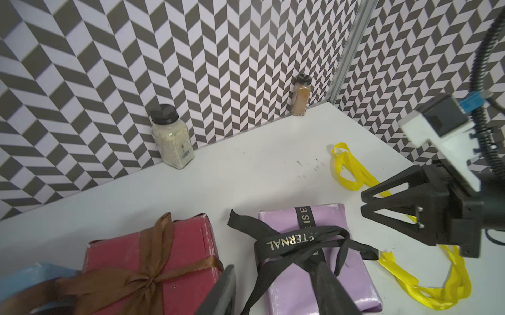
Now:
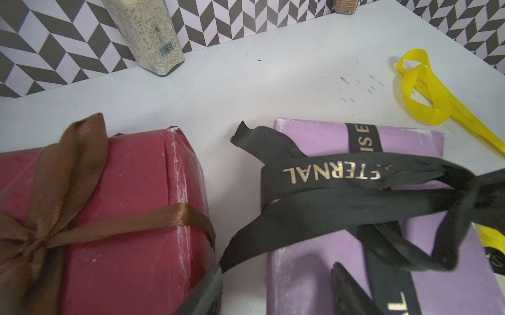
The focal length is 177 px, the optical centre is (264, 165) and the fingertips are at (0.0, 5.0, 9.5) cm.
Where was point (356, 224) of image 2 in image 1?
[303, 260]
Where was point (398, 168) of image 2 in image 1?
[321, 232]
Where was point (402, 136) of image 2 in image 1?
[323, 210]
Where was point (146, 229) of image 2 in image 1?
[197, 270]
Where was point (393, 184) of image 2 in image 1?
[320, 240]
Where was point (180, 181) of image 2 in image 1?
[210, 244]
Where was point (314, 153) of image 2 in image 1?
[280, 230]
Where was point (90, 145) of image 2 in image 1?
[167, 229]
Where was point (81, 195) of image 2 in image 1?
[165, 255]
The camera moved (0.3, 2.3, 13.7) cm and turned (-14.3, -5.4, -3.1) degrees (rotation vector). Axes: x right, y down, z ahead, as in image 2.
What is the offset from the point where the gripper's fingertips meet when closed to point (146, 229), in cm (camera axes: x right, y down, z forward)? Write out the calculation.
Same point in image 1: (197, 270)
Lens distortion: small
With the camera's turn undone = (197, 270) rotated by (14.3, 5.4, 3.1) degrees = (217, 212)
Disparity in x = 217 - 146 = 71 px
Pixels from centre = 217 - 264 = -47 px
Depth = (focal length * move right - pixels from centre * move ahead) / disparity = (177 * 0.3 - (-47) * 13.7) / 71 = (53.1 - (-643.9)) / 71 = 697 / 71 = 9.8 cm
Right of the camera ~ -6.6 cm
Down from the camera ~ 3.4 cm
Offset = (right, down, depth) - fingertips = (-6.6, 3.4, 9.8) - (0.0, 5.0, 9.5) = (-6.6, -1.6, 0.3) cm
Between the fingers? no
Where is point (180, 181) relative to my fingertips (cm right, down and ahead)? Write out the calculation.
Same point in image 1: (210, 244)
Lens distortion: small
With the camera's turn undone = (210, 244) rotated by (14.3, 5.4, 3.1) degrees = (228, 192)
Disparity in x = 228 - 180 = 48 px
Pixels from centre = 228 - 264 = -36 px
Depth = (focal length * move right - pixels from centre * move ahead) / disparity = (177 * 0.3 - (-36) * 13.7) / 48 = (53.1 - (-493.2)) / 48 = 546.3 / 48 = 11.4 cm
Right of the camera = (x - centre x) * depth / focal length = (180 - 264) * 11.4 / 177 = -5.4 cm
Down from the camera = (y - centre y) * depth / focal length = (181 - 165) * 11.4 / 177 = 1.0 cm
Offset = (right, down, depth) - fingertips = (-5.4, 1.0, 11.4) - (0.0, 5.0, 9.5) = (-5.4, -4.0, 1.9) cm
Between the fingers? no
